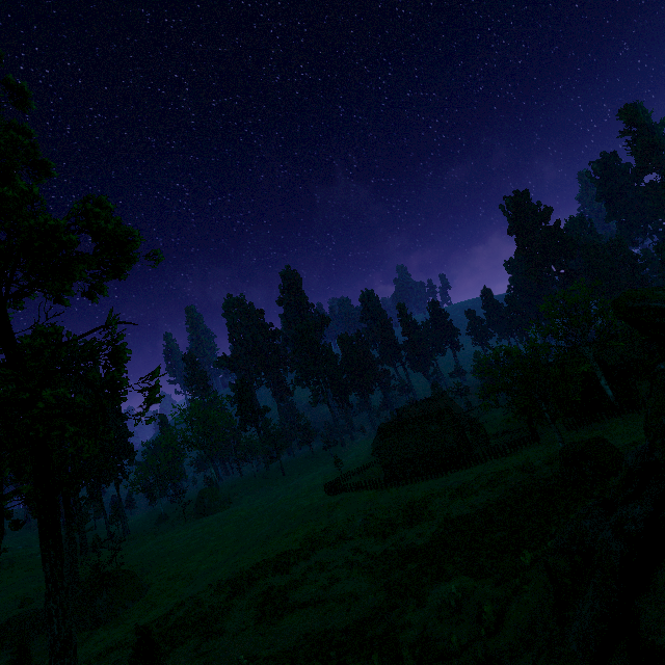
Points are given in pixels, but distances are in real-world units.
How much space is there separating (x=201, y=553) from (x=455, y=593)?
4176 centimetres

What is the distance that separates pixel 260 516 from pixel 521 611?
170ft

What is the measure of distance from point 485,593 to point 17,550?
99.9 meters

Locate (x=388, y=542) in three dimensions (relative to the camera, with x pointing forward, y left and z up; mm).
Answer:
(27484, -4595, -17392)

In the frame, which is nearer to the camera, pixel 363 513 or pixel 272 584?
pixel 272 584

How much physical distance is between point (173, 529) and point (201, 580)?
128ft

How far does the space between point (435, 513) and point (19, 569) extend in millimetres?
75454

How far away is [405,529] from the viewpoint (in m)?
29.1

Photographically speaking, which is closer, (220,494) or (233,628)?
(233,628)

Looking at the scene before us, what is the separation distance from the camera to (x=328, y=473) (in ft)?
227

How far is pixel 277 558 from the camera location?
31844 millimetres

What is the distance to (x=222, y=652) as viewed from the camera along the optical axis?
18672 millimetres

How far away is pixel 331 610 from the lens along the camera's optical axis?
61.6 feet

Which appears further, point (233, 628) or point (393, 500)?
point (393, 500)

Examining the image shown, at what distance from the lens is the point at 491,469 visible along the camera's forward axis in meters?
35.2

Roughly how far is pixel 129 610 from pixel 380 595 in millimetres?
29453

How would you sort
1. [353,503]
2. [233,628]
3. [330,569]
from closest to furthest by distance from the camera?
1. [233,628]
2. [330,569]
3. [353,503]

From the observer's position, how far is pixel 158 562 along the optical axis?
1754 inches

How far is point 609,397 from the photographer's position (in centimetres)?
4012

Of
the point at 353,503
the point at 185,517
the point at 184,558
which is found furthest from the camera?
the point at 185,517

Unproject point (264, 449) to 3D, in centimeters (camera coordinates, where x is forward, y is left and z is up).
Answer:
(7900, 1617, -2777)

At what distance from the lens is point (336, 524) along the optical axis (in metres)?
34.3

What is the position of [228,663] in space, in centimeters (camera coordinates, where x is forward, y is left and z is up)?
(1725, 542, -1717)
